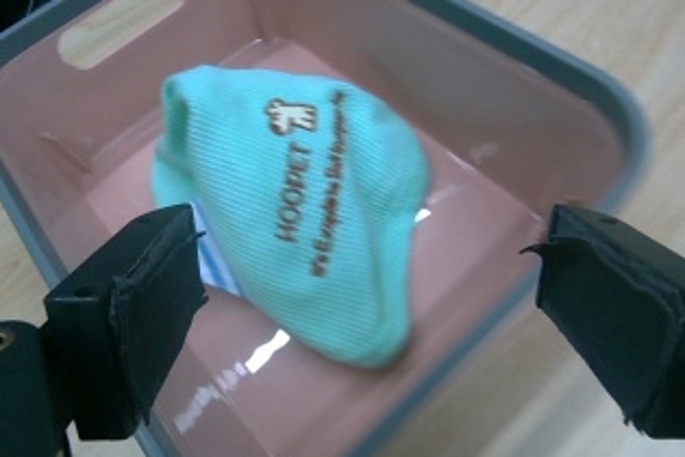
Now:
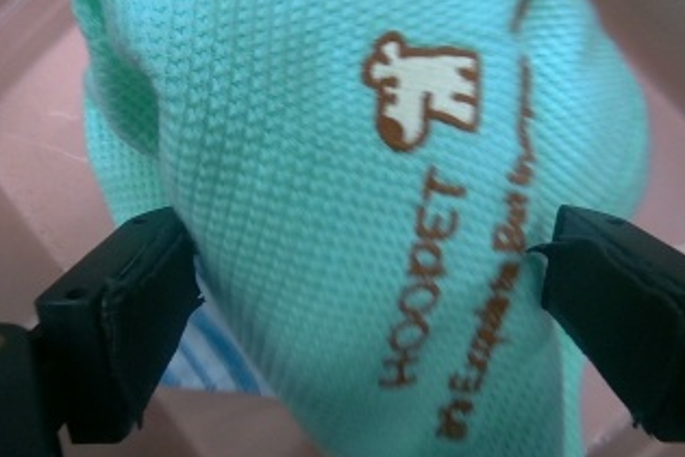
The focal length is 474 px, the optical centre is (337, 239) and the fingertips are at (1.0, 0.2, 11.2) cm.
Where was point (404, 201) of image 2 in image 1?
[282, 153]
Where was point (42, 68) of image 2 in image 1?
[130, 161]
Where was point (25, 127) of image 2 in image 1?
[116, 188]
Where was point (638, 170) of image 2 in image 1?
[418, 168]
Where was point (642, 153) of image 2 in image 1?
[420, 161]
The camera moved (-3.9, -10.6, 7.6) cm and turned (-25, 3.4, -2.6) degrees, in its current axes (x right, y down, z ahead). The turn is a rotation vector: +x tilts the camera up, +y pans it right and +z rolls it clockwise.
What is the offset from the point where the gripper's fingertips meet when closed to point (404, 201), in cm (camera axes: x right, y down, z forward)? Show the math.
In image 1: (282, 153)
Lens distortion: small
With the camera's turn undone = (282, 153) rotated by (25, -3.4, 2.6) degrees = (249, -103)
Disparity in y = -103 − 201 = -304 px
Pixels from centre = -103 − 239 = -342 px
Depth = (focal length × move down − pixels from centre × move ahead) / disparity = (474 × (-10.6) − (-342) × 7.6) / (-304) = (-5024.4 − (-2599.2)) / (-304) = -2425.2 / (-304) = 8.0 cm
Right of the camera = (x − centre x) × depth / focal length = (404 − 337) × 8.0 / 474 = 1.1 cm
Down from the camera = (y − centre y) × depth / focal length = (201 − 239) × 8.0 / 474 = -0.6 cm
From the fingertips = (right, down, depth) − fingertips = (1.1, -0.6, 8.0) − (1.0, 0.2, 11.2) = (0.1, -0.8, -3.2) cm
Is that point where the fingertips would close? maybe
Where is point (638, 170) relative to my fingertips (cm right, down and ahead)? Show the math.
In image 1: (418, 168)
Lens distortion: small
With the camera's turn undone = (418, 168) rotated by (25, -3.4, 2.6) degrees = (410, -69)
Disparity in y = -69 − 170 = -239 px
Pixels from centre = -69 − 239 = -308 px
Depth = (focal length × move down − pixels from centre × move ahead) / disparity = (474 × (-10.6) − (-308) × 7.6) / (-239) = (-5024.4 − (-2340.8)) / (-239) = -2683.6 / (-239) = 11.2 cm
Right of the camera = (x − centre x) × depth / focal length = (638 − 337) × 11.2 / 474 = 7.1 cm
Down from the camera = (y − centre y) × depth / focal length = (170 − 239) × 11.2 / 474 = -1.6 cm
From the fingertips = (right, down, depth) − fingertips = (7.1, -1.6, 11.2) − (1.0, 0.2, 11.2) = (6.1, -1.8, 0.0) cm
Is that point where the fingertips would close? no
